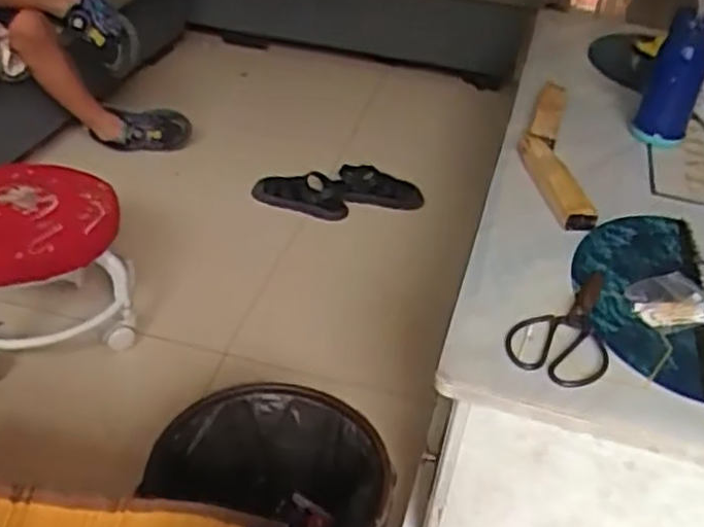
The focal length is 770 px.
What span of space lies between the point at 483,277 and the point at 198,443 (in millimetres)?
376

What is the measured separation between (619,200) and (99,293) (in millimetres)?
860

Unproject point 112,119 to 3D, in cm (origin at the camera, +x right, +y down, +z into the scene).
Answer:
(-53.8, -32.4, 173.4)

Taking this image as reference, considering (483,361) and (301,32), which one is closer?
(483,361)

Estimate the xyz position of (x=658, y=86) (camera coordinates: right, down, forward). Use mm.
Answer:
(474, -274, 1180)

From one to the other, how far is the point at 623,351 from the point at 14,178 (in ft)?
3.165

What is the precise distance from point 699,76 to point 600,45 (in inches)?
18.96

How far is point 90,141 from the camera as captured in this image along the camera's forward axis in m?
1.763

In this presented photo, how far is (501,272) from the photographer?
902 millimetres

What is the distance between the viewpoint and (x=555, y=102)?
132.9 centimetres

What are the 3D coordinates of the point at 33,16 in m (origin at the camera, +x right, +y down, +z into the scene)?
(-0.599, -0.465, 1.448)

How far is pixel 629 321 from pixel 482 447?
21.2 cm

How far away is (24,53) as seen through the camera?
1481 mm

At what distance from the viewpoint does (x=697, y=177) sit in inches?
45.23

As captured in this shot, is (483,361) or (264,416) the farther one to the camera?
(264,416)

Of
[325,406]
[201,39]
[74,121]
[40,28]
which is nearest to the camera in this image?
[325,406]

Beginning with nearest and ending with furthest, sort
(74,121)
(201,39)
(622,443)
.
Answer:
1. (622,443)
2. (74,121)
3. (201,39)

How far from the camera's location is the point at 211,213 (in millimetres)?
1636

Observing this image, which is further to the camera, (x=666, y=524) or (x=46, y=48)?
(x=46, y=48)

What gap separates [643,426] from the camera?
0.718 m

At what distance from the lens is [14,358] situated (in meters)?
1.310

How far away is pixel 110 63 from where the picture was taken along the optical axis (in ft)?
5.061

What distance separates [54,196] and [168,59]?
1.115 meters
